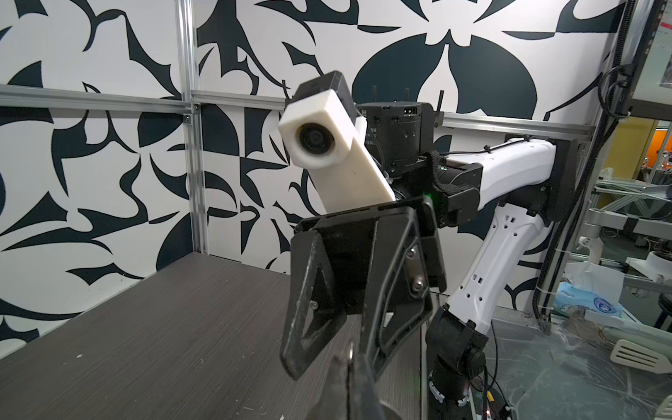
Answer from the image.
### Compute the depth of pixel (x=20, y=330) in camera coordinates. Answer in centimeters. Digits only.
54.9

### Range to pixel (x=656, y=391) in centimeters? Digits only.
50.2

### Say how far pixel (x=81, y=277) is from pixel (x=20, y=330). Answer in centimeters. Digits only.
12.0

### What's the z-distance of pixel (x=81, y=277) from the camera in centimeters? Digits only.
63.9

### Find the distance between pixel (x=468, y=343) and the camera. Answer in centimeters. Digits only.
41.1

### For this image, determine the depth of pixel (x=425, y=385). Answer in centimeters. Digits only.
49.6

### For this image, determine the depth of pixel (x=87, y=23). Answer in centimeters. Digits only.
58.3

